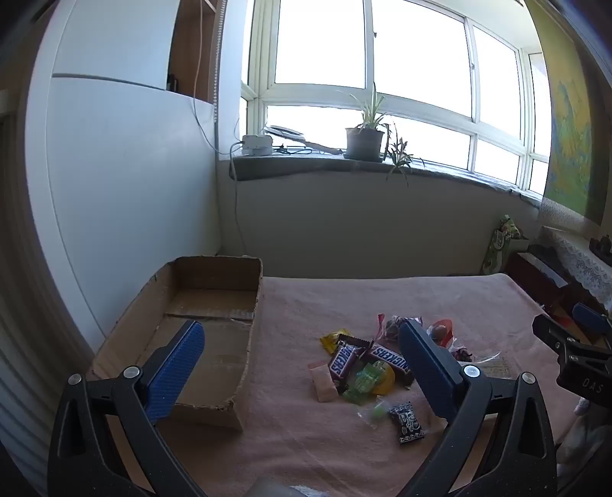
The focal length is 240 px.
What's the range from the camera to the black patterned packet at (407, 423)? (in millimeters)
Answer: 173 mm
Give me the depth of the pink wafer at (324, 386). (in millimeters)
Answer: 225 mm
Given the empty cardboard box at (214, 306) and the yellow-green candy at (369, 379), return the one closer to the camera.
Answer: The yellow-green candy
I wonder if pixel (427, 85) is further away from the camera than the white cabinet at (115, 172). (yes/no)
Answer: Yes
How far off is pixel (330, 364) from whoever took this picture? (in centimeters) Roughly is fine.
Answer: 25 cm
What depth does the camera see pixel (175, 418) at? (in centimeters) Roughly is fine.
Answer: 17 cm
